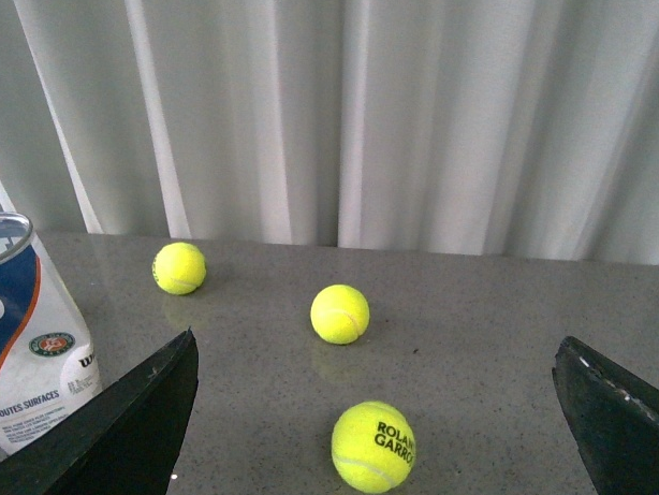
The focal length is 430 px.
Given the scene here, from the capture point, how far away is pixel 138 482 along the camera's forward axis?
0.08 meters

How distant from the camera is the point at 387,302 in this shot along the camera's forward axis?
22.45 inches

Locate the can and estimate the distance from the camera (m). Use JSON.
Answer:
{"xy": [32, 319], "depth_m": 0.267}

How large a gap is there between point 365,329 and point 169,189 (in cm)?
38.1

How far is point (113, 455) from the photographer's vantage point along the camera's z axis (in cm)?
6.9

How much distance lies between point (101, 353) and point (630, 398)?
0.52 metres

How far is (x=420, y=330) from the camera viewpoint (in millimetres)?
523

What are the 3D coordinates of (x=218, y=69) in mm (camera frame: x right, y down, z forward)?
(-152, -244, 586)

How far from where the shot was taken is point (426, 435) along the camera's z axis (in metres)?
0.40

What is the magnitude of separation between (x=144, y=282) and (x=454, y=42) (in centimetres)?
52.6

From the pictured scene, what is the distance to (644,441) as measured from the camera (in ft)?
0.24

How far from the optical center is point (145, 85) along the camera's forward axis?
1.865 feet

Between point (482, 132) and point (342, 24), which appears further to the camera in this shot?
point (482, 132)

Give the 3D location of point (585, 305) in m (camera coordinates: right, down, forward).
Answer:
(0.346, 0.079, 0.570)

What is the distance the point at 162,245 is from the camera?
0.69 meters

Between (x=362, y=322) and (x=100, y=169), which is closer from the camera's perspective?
(x=362, y=322)

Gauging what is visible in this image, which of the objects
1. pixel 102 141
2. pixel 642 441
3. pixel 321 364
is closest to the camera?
pixel 642 441

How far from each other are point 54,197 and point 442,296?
25.56 inches
